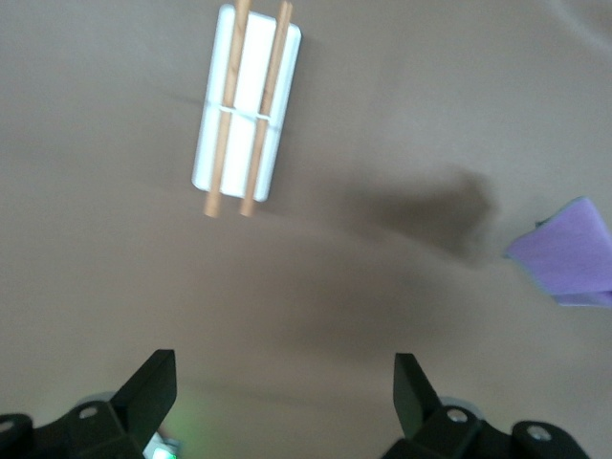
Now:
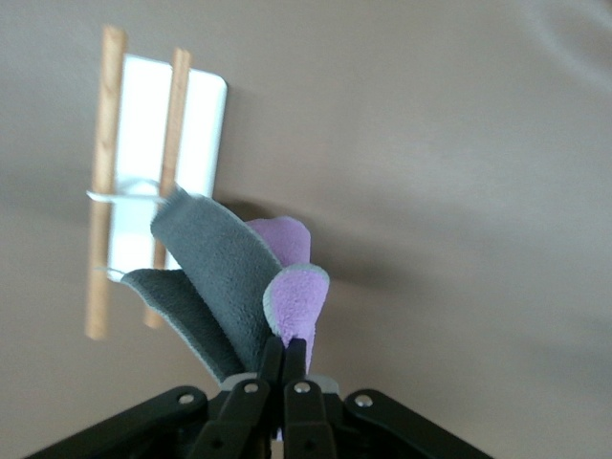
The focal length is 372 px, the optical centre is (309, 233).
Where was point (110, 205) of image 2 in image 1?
[231, 115]
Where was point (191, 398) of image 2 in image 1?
on the gripper
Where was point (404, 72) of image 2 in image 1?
[440, 31]
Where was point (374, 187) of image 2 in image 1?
[408, 125]
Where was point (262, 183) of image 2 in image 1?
[322, 116]
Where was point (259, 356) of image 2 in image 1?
moved
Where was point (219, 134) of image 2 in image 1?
[292, 74]
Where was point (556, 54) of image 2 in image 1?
[564, 21]
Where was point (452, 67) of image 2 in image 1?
[479, 29]
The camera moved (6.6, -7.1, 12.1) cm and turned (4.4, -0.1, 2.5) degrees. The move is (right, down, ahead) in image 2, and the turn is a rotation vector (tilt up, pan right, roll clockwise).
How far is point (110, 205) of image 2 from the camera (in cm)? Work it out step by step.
In image 1: (231, 115)
Lens distortion: small
With the camera's turn undone = (231, 115) rotated by (-4.4, 0.1, -2.5) degrees = (229, 149)
Parallax in x = 229 - 110 = 119 px
Pixels from centre = 229 - 309 = -80 px
Depth = (focal length × move right - pixels from centre × move ahead) / parallax = (372 × 6.6 - (-80) × 12.1) / 119 = (2455.2 - (-968)) / 119 = 3423.2 / 119 = 28.8 cm
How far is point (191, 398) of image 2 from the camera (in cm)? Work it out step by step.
In image 1: it moves with the camera, so can't triangulate
Estimated depth ≈ 11.2 cm
